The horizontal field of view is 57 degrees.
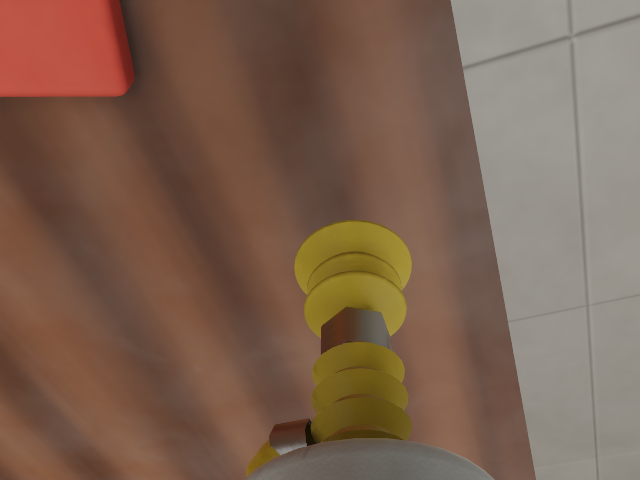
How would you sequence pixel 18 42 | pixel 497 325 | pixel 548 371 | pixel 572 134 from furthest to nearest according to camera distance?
pixel 548 371
pixel 572 134
pixel 497 325
pixel 18 42

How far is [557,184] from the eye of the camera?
41.85 inches

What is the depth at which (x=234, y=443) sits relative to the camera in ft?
0.85

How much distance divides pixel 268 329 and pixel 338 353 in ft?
0.40

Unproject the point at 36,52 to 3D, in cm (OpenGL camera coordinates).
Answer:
(-6.8, 4.5, -14.1)

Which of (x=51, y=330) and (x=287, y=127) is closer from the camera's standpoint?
(x=287, y=127)

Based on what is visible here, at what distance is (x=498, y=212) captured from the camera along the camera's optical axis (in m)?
1.10

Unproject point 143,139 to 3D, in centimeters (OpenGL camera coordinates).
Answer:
(-5.1, 2.9, -16.8)

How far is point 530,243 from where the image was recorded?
114.6 cm

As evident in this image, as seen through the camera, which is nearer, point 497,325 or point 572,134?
point 497,325

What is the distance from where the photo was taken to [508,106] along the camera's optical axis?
0.97 m

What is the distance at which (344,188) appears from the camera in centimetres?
17.8

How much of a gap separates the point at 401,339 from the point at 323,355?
0.406 feet

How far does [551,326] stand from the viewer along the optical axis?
4.215 feet

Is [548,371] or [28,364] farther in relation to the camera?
[548,371]

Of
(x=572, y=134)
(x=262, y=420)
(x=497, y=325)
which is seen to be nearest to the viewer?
(x=497, y=325)

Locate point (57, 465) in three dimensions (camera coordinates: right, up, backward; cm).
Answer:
(-12.2, -10.5, -27.2)

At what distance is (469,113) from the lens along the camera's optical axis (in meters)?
0.16

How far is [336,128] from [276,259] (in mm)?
52

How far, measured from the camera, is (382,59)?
0.15m

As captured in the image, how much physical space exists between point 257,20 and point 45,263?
11.1cm

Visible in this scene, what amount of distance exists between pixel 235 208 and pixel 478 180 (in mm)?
75

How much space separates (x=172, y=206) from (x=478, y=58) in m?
0.84
